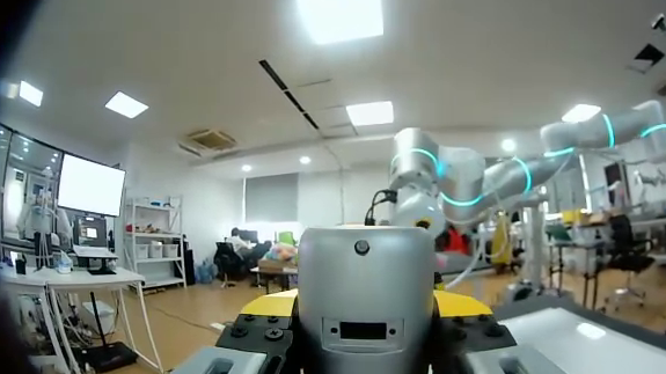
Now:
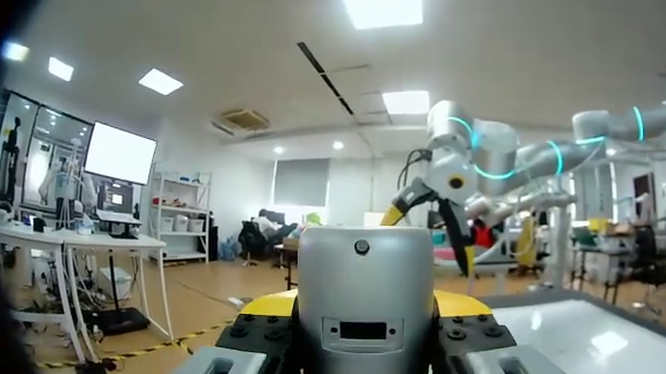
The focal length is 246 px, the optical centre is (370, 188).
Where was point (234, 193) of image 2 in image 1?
[206, 215]
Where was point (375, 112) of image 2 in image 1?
[340, 125]
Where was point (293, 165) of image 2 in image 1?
[262, 181]
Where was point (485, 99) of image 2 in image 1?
[450, 104]
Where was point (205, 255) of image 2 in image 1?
[183, 280]
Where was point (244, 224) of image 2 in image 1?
[219, 245]
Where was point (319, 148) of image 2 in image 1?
[286, 164]
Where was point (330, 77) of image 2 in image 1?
[294, 93]
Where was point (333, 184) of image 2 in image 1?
[303, 199]
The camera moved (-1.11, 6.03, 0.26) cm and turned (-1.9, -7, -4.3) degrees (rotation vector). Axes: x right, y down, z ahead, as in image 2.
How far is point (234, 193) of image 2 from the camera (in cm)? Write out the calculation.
Same point in image 1: (206, 215)
Lens distortion: too large to triangulate
Estimated depth ≈ 478.5 cm
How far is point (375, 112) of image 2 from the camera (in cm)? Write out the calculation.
Same point in image 1: (340, 125)
Lens distortion: small
Corrected for the turn = (340, 125) rotated by (1.9, 7, 4.3) degrees = (375, 116)
Disparity in y = 116 − 112 = 4 px, too small to triangulate
Estimated depth ≈ 366.3 cm
